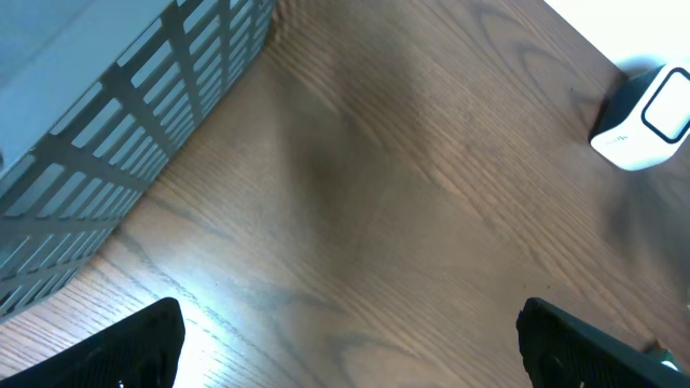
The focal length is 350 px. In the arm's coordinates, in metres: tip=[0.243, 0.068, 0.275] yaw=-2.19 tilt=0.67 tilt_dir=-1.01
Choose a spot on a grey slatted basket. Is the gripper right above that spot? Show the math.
Grey slatted basket: pixel (76, 183)
Spot straight below the gripper: (266, 266)
Offset right in the image ≈ -0.114 m
Offset up in the image ≈ 0.051 m
Image right, in the arm's axes = (cos(yaw), sin(yaw)) = (cos(-2.19), sin(-2.19)) = (-0.580, -0.814)
Image up, in the arm's axes = (-sin(yaw), cos(yaw)) = (0.814, -0.580)
Move = offset right × image right + offset up × image up = -0.114 × (-0.580, -0.814) + 0.051 × (0.814, -0.580) = (0.108, 0.063) m
Target = tip + move = (0.243, 0.068) + (0.108, 0.063) = (0.351, 0.131) m
Distance to move = √(0.108² + 0.063²) = 0.125 m
Lined up (within 0.02 m)? 0.125 ≥ 0.02, so no
